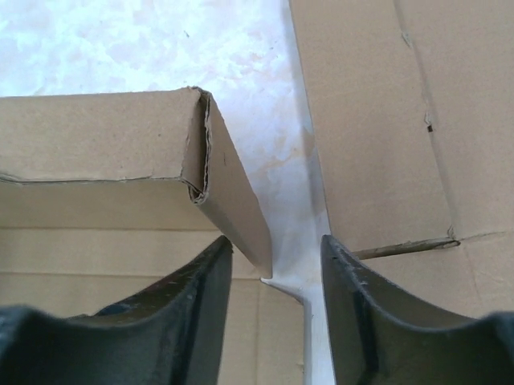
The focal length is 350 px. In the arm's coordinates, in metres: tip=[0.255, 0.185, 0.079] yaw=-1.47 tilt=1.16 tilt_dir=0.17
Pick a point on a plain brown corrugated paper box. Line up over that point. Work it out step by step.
Plain brown corrugated paper box: at (86, 174)
Going straight down, the gripper lands at: (295, 258)
Gap right in the picture ≈ -0.041 m
Gap up in the picture ≈ 0.010 m
Picture right, in the arm's axes = (cos(yaw), sin(yaw)) = (cos(-1.47), sin(-1.47)) = (0.101, -0.995)
Picture up, in the arm's axes = (-sin(yaw), cos(yaw)) = (0.995, 0.101)
Move = gap right × picture right + gap up × picture up = -0.041 × (0.101, -0.995) + 0.010 × (0.995, 0.101) = (0.006, 0.042) m
Target = tip + move = (0.255, 0.185) + (0.006, 0.042) = (0.261, 0.227) m
Length of the move = √(0.006² + 0.042²) = 0.042 m
Lined up before the move (within 0.02 m)? 0.042 ≥ 0.02, so no
